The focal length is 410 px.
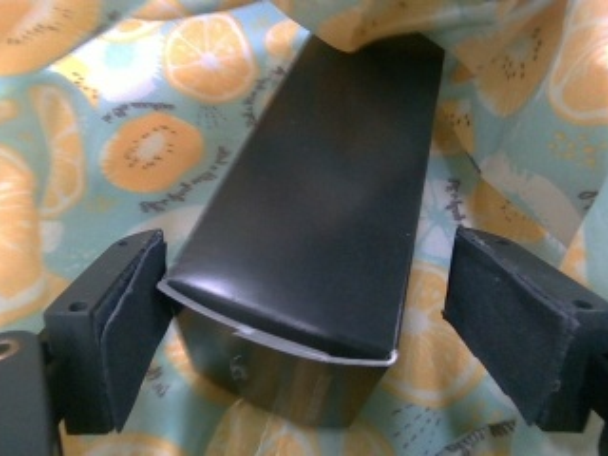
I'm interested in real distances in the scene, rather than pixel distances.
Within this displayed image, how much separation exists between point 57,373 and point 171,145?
0.443 feet

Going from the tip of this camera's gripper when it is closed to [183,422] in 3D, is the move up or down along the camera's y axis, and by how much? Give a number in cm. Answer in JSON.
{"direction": "down", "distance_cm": 5.5}

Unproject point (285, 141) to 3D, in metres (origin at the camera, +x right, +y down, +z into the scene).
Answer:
(-0.006, -0.025, 0.119)

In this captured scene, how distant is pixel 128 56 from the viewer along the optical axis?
0.190 metres

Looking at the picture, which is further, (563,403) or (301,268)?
(301,268)

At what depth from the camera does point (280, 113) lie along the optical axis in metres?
0.126

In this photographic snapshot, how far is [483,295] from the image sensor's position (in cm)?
8.9

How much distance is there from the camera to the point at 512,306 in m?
0.080

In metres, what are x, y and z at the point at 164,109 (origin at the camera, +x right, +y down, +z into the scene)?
(-0.065, -0.056, 0.187)

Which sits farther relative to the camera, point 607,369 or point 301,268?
point 301,268

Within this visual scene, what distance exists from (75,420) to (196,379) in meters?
0.070

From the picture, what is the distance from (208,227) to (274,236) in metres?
0.021

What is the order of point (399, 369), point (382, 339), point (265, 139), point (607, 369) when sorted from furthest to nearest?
point (399, 369) > point (265, 139) > point (382, 339) > point (607, 369)

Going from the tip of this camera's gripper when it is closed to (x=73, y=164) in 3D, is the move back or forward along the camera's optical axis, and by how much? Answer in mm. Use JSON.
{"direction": "forward", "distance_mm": 55}

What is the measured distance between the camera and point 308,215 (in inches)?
4.14

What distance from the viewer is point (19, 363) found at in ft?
0.180

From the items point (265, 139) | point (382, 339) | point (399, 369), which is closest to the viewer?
point (382, 339)

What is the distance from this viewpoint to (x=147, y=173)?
17.3cm

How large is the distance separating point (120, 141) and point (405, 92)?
0.398 feet

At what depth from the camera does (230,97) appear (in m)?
0.196

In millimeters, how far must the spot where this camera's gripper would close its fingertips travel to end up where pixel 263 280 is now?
32

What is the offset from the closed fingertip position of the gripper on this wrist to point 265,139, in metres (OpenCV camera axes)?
(-0.012, -0.032, 0.006)

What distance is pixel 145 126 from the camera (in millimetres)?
182

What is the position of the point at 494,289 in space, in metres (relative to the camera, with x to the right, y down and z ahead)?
(0.037, 0.012, 0.085)

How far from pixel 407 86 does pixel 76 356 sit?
0.125 metres

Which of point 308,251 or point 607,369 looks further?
point 308,251

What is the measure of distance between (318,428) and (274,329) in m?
0.067
